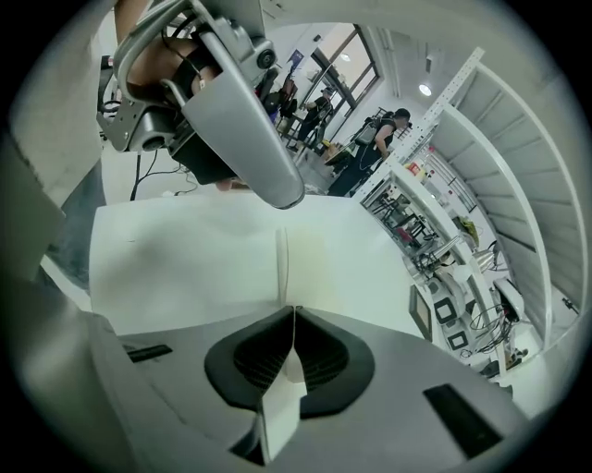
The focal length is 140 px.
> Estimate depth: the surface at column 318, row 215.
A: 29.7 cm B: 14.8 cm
A
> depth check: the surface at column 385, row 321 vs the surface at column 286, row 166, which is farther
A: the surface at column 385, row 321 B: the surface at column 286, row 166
A
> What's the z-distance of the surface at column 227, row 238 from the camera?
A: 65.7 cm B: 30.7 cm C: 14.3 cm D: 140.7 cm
C
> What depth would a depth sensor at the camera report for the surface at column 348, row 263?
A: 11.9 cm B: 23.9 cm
B
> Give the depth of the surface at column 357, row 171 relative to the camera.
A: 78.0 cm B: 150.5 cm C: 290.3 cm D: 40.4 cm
B
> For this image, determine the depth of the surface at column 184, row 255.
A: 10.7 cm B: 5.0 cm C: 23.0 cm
A
